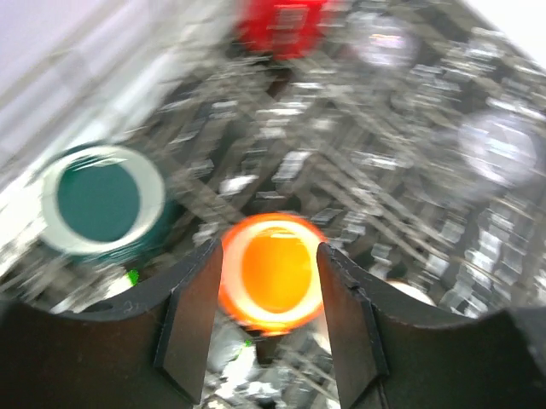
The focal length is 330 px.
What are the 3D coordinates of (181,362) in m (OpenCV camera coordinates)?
(-0.024, 0.041, 0.087)

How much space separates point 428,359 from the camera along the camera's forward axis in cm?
5.1

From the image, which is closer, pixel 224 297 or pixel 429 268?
pixel 224 297

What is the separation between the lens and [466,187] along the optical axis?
1.312 ft

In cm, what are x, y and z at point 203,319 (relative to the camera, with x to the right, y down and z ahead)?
(-2.4, 3.8, 11.3)

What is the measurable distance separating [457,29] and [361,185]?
0.28 m

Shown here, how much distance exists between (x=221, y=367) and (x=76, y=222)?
18.1 centimetres

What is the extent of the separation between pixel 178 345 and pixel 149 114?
0.29 metres

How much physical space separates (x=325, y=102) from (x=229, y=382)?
0.30 meters

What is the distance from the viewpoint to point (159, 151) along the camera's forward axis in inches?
12.65

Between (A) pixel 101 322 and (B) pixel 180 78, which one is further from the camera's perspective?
(B) pixel 180 78

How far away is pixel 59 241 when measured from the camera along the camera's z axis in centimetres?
20.2

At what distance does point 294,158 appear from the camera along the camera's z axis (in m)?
0.35

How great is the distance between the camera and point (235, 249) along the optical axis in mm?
229

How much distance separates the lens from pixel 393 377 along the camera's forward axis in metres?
0.06

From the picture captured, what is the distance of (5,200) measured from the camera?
0.27m

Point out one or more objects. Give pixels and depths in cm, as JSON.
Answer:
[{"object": "dark green cup", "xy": [102, 200], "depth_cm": 21.2}, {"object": "orange cup", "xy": [273, 271], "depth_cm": 23.1}]

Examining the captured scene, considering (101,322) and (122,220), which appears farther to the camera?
(122,220)
